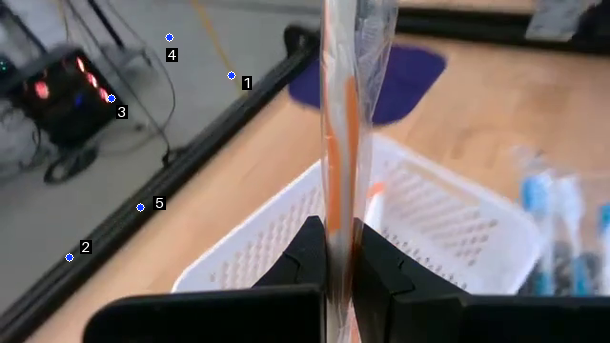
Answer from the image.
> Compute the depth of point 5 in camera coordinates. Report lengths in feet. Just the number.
1.1
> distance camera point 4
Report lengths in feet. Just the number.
9.6
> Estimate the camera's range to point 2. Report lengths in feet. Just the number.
1.0
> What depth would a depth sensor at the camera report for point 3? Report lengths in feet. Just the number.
7.1
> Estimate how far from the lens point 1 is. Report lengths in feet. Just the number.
7.4
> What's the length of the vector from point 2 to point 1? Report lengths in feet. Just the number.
7.0
